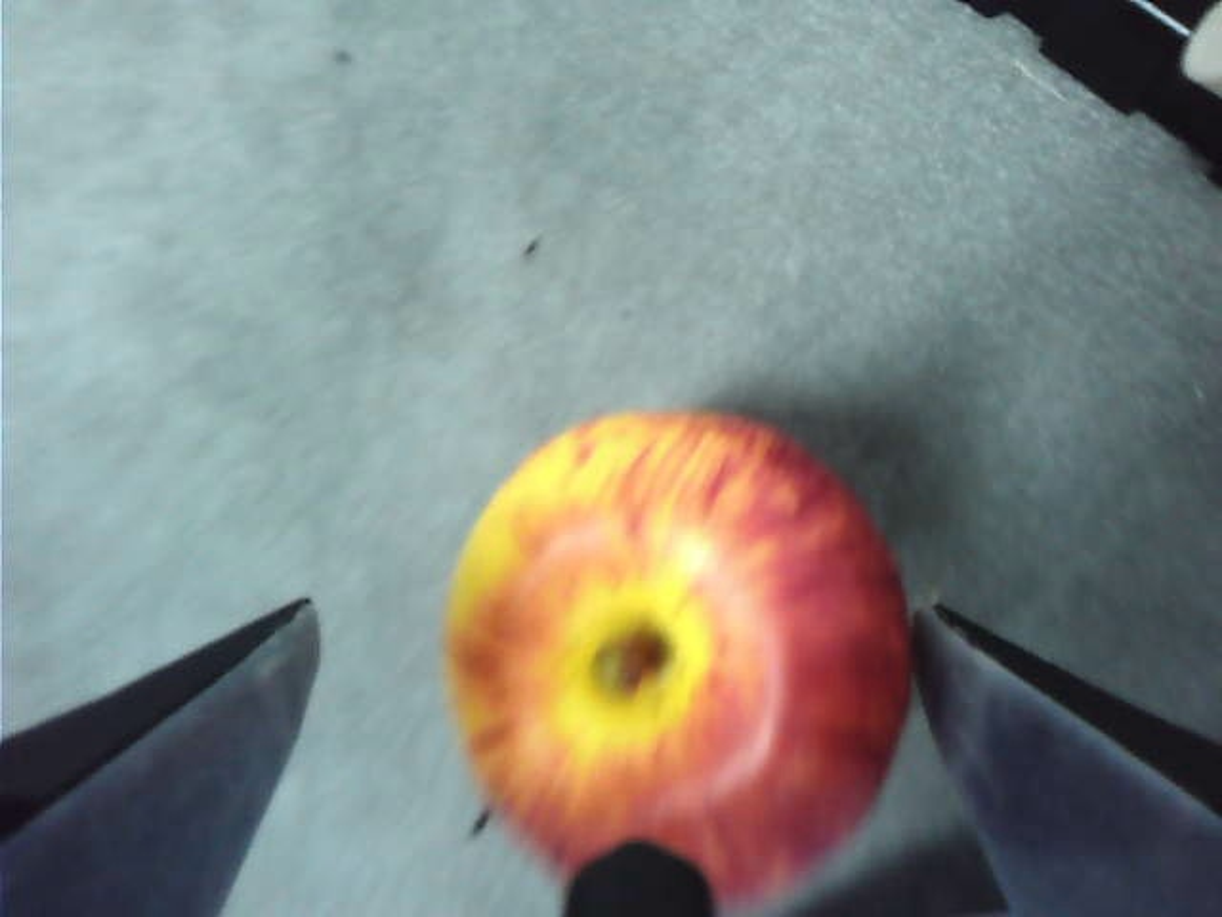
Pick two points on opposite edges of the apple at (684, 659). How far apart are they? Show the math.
Physical size ≈ 6.5 cm
Edge pixels: (447, 659), (907, 659)
Size in the image = 907 - 447 = 460 px
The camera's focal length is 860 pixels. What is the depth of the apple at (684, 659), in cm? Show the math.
Depth = focal length * physical size / size in the image = 860 * 6.5 / 460 = 12.2 cm
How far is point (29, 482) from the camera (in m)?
0.209
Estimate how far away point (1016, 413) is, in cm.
16.8
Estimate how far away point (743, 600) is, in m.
0.113
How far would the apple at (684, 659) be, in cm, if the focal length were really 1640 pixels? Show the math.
Depth = focal length * physical size / size in the image = 1640 * 6.5 / 460 = 23.2 cm
